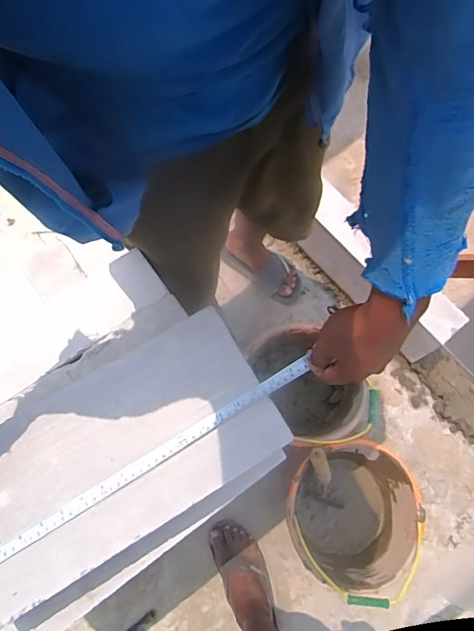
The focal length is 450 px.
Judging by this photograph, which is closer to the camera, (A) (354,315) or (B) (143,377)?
(A) (354,315)

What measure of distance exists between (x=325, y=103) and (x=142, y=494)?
48.3 cm

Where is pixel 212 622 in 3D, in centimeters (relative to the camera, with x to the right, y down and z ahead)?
(-6.1, 75.3, 109.5)

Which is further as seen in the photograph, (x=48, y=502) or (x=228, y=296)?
(x=228, y=296)

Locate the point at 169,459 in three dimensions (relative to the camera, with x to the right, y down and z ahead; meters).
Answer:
(-0.079, 0.169, 0.523)

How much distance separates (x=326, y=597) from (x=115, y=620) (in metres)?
0.53

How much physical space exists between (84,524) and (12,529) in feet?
0.26

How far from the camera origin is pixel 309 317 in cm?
136.6

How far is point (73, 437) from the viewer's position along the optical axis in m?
0.53

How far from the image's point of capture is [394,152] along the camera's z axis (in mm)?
314

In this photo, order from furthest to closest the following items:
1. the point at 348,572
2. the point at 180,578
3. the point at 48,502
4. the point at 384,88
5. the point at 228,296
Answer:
the point at 228,296 > the point at 180,578 > the point at 348,572 > the point at 48,502 > the point at 384,88

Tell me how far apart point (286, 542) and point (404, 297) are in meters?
0.99

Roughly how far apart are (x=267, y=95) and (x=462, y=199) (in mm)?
242

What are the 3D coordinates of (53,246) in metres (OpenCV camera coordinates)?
(-0.583, -0.220, 1.417)

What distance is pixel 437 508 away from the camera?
1.18 metres

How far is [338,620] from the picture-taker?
110.0 cm

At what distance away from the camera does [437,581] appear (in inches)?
44.54

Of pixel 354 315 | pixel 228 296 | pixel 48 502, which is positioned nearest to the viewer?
pixel 354 315

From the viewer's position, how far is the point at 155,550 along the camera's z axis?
0.59 m

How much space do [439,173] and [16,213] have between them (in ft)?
4.72

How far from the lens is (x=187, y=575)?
112.7 centimetres

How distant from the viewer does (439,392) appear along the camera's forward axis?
1.26m
